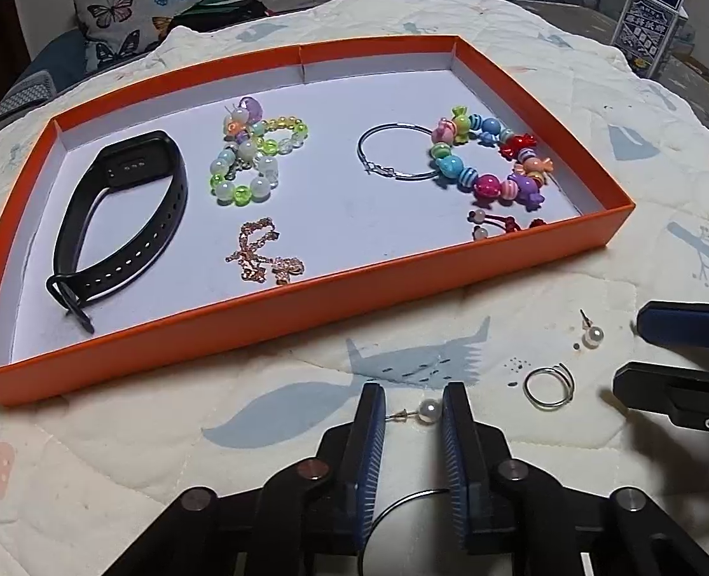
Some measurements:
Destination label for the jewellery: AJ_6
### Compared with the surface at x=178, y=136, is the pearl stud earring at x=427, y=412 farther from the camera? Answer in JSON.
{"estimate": false}

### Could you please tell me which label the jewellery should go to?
It should go to AJ_6.

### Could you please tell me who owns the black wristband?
I'm sorry, but I can't tell who owns it from the photo.

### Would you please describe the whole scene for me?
A shallow orange-rimmed tray with a white inside rests on a pale patterned quilt, holding a black wristband, beaded jewellery, a thin chain and a silver-coloured hoop. In front of it, dark gripper jaws are on either side of a small pearl-like stud, with another stud and a ring lying to the right. A cushion with butterflies on it can be seen in the background.

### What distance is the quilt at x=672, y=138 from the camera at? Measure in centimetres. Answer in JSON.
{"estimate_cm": 21.3}

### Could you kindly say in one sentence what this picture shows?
It shows a gripper positioned around a small piece of jewellery on a patterned cloth, near an open tray of accessories.

